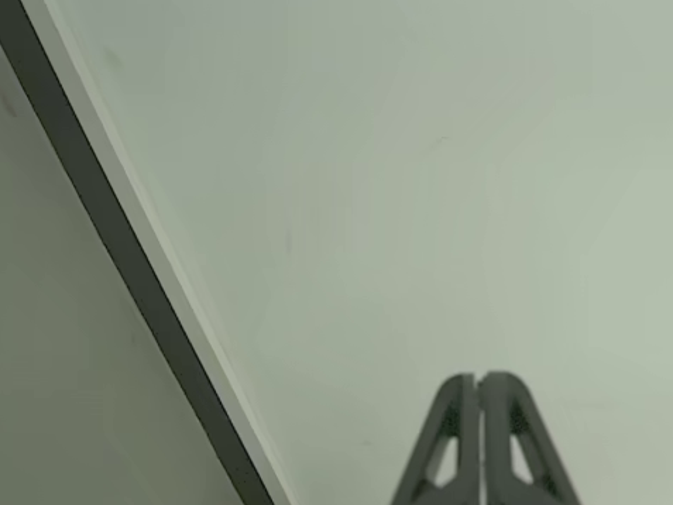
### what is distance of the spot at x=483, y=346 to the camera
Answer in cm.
I'd estimate 72.7 centimetres.

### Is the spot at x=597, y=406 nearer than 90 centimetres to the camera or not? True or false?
True.

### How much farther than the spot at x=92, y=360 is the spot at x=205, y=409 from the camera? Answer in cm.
Looks like 12.5 centimetres.

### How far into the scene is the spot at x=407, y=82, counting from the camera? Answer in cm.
The camera is 62.8 centimetres from the spot at x=407, y=82.

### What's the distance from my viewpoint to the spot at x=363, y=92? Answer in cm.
The depth is 64.3 centimetres.

